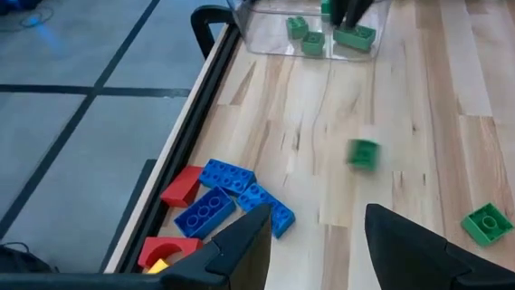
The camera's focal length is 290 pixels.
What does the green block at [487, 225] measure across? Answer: 0.038 m
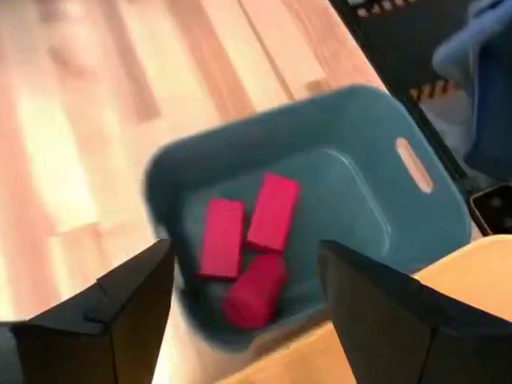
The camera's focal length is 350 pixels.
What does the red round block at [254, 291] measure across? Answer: 0.033 m
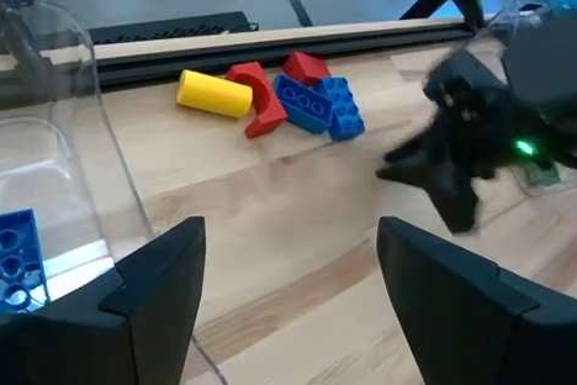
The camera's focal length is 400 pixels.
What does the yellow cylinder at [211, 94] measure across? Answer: 0.029 m
